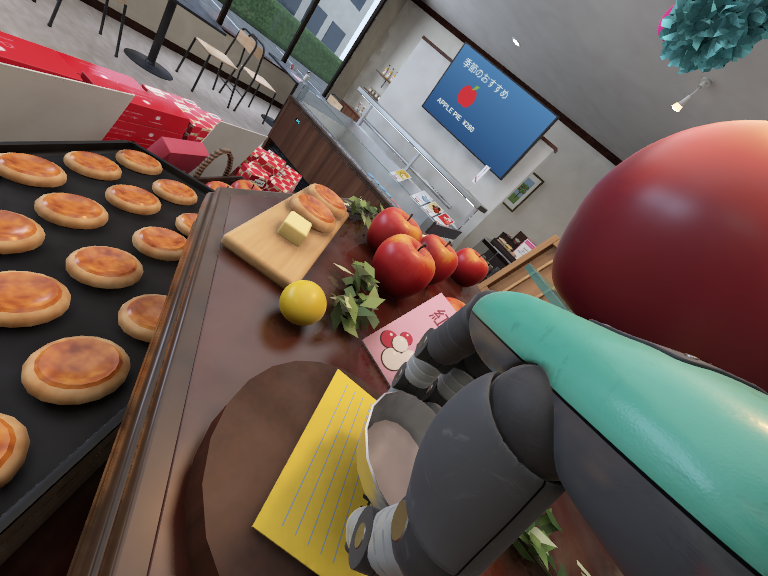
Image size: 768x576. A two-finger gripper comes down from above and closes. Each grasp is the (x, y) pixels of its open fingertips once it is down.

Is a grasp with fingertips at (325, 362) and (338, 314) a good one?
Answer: No

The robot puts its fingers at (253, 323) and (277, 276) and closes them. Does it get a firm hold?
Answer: No

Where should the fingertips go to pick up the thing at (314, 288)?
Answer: [[267, 291], [322, 334]]

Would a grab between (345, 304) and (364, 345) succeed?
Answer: Yes

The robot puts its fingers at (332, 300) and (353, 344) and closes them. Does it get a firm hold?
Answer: Yes

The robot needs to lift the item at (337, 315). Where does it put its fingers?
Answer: [[330, 300], [370, 342]]

